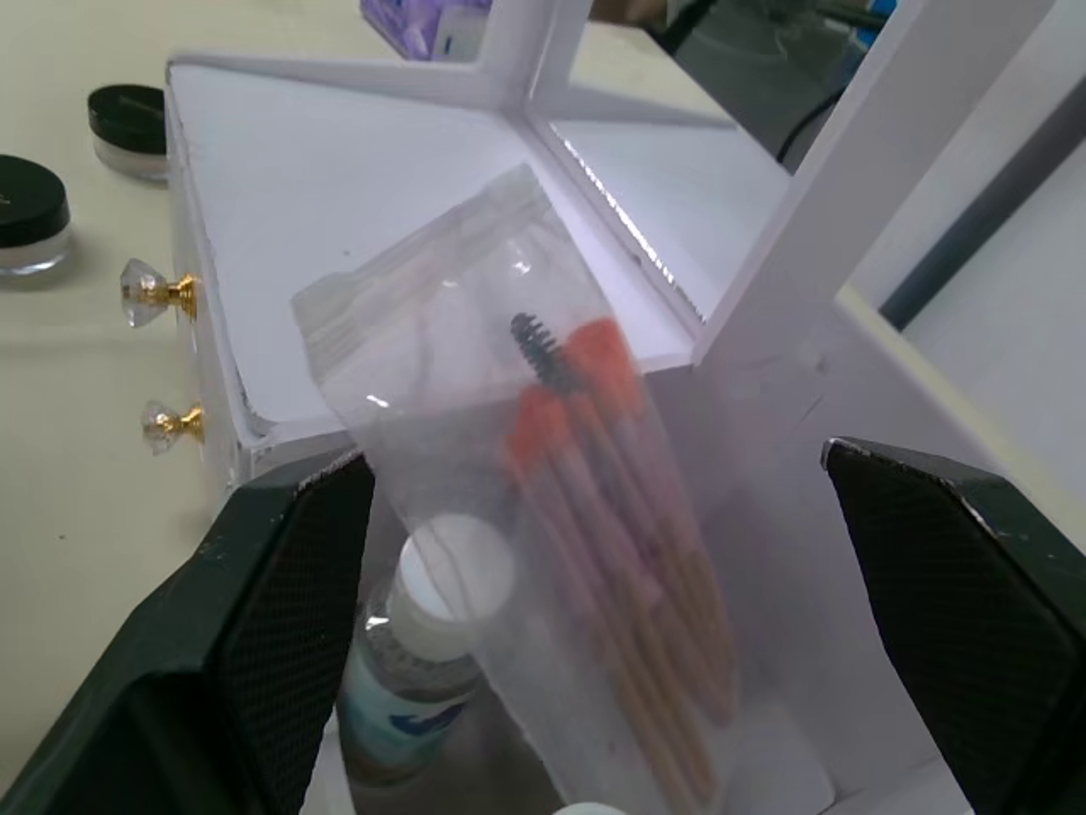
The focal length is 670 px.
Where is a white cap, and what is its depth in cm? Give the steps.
Position in the image: (443, 595)
Edges: (401, 555), (491, 616)
Apparent size = sqrt((491 - 401)**2 + (616 - 555)**2) = 109 px
Actual size ~ 2.0 cm
Distance from the camera = focal length * actual size / apparent size = 670 * 2.0 / 109 = 12.3 cm
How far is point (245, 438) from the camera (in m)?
0.13
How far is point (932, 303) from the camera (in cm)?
67.6
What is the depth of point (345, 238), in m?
0.17
